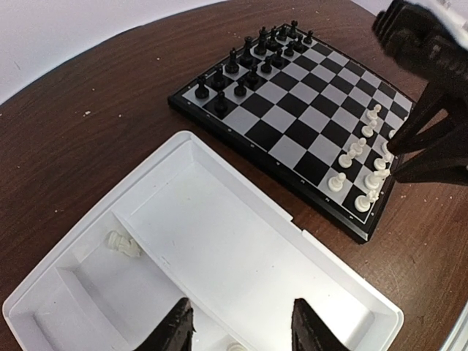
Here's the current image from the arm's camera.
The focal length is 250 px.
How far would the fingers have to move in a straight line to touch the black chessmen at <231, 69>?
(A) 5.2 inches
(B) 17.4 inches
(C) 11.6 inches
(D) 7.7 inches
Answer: (C) 11.6 inches
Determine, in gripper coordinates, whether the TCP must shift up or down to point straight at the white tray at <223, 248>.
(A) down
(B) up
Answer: (A) down
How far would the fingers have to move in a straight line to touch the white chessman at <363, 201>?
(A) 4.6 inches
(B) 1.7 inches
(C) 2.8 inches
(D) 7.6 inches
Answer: (D) 7.6 inches
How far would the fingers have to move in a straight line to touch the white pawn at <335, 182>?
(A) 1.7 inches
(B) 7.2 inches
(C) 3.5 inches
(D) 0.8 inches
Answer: (B) 7.2 inches
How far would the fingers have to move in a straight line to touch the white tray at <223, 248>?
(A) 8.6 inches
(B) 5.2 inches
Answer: (B) 5.2 inches
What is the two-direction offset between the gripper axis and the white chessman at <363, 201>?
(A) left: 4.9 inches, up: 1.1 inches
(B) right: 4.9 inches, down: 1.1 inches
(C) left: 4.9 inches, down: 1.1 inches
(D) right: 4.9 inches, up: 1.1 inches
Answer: (B) right: 4.9 inches, down: 1.1 inches
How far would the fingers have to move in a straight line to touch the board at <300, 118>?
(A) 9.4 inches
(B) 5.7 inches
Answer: (A) 9.4 inches
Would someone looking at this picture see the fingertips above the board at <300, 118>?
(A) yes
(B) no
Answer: (B) no
